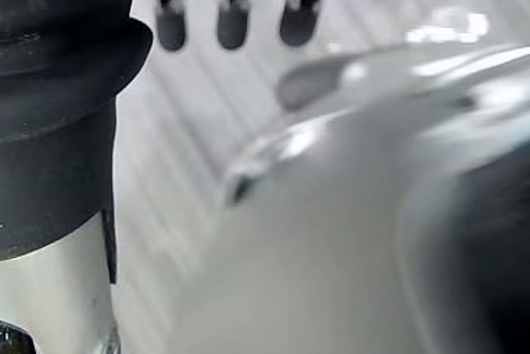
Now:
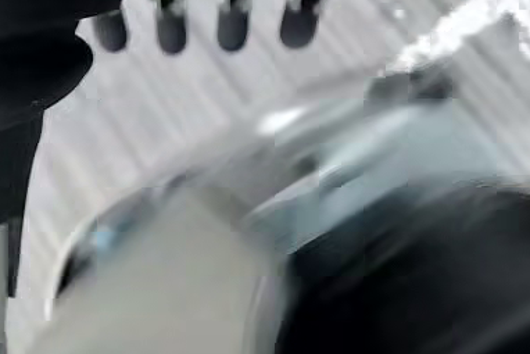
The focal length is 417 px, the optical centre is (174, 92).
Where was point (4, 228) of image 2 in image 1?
on the gripper
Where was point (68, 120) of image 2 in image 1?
hidden
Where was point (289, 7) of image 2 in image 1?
on the gripper
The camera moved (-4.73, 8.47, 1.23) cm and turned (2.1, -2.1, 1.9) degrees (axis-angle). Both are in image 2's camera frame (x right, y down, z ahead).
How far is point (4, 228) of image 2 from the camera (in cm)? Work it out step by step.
Same point in image 1: it moves with the camera, so can't triangulate
Estimated depth ≈ 8.5 cm
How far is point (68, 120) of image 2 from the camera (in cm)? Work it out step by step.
Same point in image 1: hidden, so can't triangulate
Estimated depth ≈ 64.6 cm
